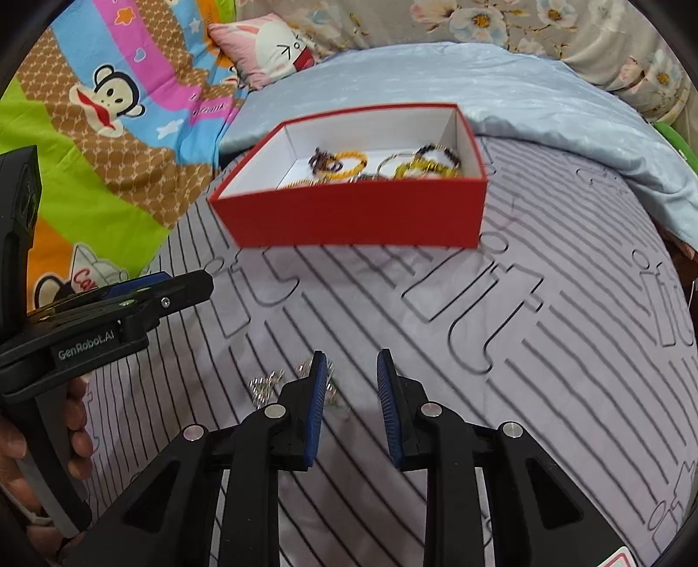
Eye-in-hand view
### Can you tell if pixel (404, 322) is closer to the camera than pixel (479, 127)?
yes

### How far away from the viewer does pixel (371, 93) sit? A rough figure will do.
approximately 39cm

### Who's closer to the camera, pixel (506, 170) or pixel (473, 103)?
pixel (506, 170)

